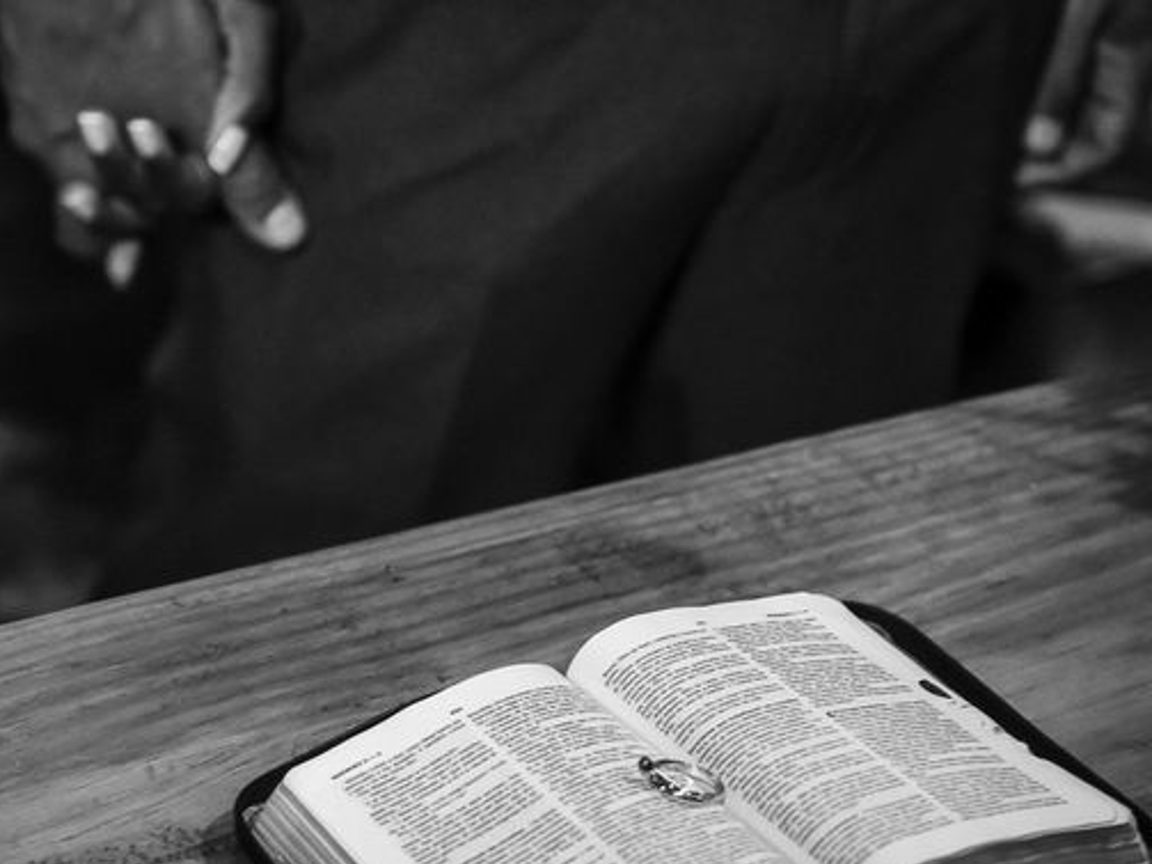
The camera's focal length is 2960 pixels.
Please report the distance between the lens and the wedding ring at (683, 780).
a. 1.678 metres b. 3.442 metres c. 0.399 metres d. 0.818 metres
d
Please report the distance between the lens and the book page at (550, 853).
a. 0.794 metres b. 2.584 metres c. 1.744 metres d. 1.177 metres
a
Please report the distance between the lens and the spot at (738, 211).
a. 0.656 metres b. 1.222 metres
b
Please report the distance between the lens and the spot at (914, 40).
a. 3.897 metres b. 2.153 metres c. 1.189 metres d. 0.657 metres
c
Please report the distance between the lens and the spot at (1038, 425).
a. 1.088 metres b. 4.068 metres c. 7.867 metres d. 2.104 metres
a
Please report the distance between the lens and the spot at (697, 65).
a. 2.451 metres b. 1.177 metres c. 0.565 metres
b
